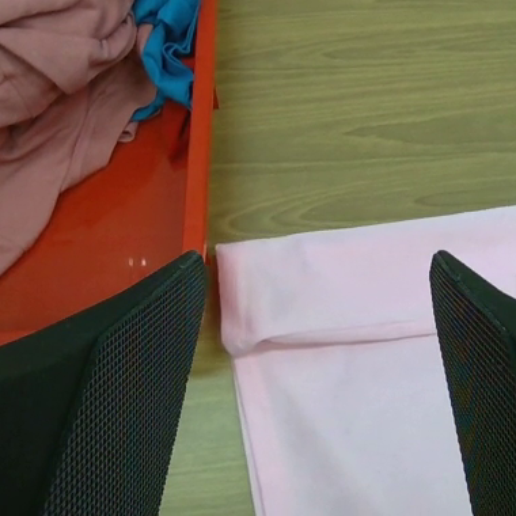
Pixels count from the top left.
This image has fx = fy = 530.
> From the wrist camera, does the cloth near [166, 6] show up left or right of the gripper?
left
> Can you tell how far the cloth near [166, 6] is from the camera?
16.1in
